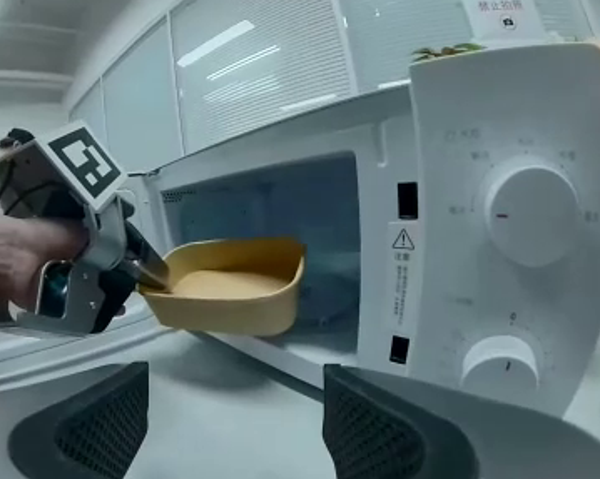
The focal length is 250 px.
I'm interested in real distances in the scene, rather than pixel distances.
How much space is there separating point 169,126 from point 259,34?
0.833 m

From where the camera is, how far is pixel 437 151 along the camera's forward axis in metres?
0.115

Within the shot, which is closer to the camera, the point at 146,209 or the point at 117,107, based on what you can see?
the point at 146,209

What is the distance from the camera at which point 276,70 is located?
1134 mm

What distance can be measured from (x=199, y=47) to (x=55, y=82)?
7.853 ft

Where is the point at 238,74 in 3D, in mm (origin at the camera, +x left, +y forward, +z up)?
(292, 1212, 908)

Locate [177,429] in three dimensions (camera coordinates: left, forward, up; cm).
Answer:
(10.1, 17.9, -17.8)

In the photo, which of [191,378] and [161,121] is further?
[161,121]

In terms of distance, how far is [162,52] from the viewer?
4.480ft

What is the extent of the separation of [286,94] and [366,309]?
48.01 inches

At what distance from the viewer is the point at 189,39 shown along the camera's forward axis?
4.162 feet

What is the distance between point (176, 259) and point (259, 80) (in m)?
1.231

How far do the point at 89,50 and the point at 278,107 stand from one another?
2.512m

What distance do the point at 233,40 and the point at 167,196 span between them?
136.1 centimetres

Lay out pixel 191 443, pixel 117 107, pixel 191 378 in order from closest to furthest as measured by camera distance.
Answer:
pixel 191 443 < pixel 191 378 < pixel 117 107

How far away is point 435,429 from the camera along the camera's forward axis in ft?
0.166

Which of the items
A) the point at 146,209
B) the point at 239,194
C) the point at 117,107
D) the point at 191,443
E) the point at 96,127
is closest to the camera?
the point at 191,443

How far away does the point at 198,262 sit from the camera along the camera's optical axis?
0.992 feet

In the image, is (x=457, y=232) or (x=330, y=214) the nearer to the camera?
(x=457, y=232)

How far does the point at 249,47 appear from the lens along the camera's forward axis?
3.785ft

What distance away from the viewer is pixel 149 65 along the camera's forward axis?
1438 millimetres

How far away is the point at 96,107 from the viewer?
5.930ft

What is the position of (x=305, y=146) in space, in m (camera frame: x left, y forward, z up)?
(-0.005, 0.184, 0.069)
